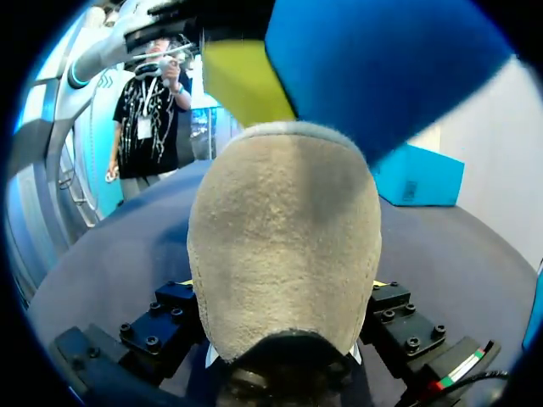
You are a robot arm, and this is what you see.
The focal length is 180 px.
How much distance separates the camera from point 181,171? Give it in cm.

58.9cm

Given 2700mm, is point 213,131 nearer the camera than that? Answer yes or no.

Yes

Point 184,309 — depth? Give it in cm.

6.1cm

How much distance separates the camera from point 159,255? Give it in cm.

17.5cm

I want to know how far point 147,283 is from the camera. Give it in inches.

5.2in

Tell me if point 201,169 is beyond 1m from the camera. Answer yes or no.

No

